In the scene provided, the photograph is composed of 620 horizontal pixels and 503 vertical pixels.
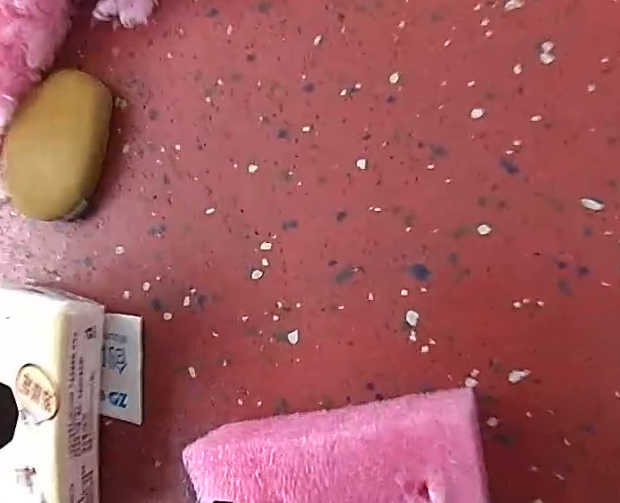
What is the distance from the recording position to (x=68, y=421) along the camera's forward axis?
18.6cm

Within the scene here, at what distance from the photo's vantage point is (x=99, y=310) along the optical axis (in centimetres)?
19.9

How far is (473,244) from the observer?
0.16m

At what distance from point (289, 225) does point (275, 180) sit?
0.02 meters

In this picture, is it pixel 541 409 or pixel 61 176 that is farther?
pixel 61 176

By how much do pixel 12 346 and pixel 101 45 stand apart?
0.433 feet

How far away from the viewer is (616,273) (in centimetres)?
14.2

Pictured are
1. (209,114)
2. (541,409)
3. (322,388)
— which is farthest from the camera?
(209,114)

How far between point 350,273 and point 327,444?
0.06 m

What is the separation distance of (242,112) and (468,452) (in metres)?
0.14

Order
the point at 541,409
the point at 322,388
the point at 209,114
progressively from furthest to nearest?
1. the point at 209,114
2. the point at 322,388
3. the point at 541,409

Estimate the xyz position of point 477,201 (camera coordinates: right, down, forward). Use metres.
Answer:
(0.050, -0.016, 0.160)

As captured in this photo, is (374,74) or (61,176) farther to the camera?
(61,176)

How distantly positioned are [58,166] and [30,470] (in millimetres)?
118

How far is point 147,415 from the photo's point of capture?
198 mm

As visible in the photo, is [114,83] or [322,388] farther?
[114,83]

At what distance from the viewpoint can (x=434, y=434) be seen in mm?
125

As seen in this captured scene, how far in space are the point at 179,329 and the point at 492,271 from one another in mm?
111

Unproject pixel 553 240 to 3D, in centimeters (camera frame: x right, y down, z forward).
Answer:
(7.1, -0.5, 15.1)

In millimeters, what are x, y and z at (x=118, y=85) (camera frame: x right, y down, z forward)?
(-85, -73, 220)

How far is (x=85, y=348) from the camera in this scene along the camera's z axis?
194mm

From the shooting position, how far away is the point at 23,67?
0.21 metres

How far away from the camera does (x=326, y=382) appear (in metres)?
0.17
